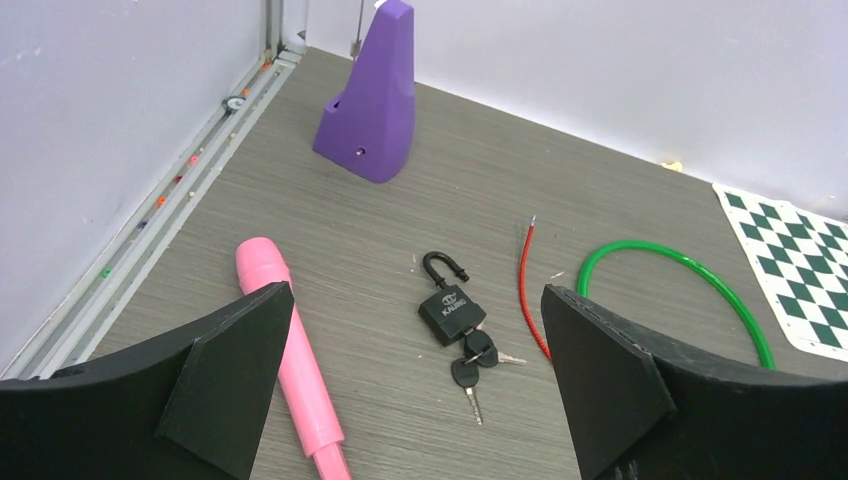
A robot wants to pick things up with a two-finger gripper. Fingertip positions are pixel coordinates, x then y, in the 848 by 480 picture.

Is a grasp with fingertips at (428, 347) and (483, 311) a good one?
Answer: Yes

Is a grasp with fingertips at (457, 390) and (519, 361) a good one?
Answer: No

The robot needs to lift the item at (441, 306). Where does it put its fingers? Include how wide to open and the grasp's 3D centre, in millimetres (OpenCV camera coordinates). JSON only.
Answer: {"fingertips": [[430, 348], [489, 321]], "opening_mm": 77, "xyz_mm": [38, 97, 446]}

